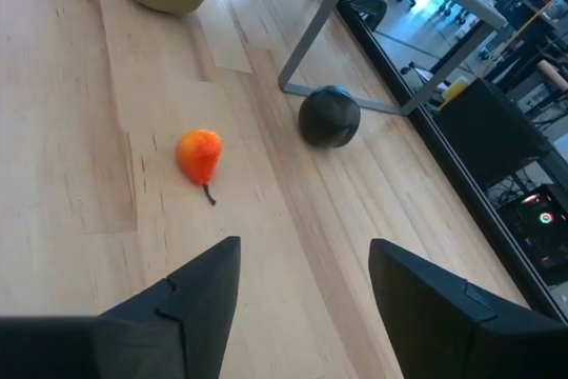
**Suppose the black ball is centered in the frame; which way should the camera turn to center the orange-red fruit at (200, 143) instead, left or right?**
left

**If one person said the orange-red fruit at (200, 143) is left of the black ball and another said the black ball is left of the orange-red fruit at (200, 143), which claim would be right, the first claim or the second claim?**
the first claim

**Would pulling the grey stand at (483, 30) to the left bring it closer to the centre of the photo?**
yes

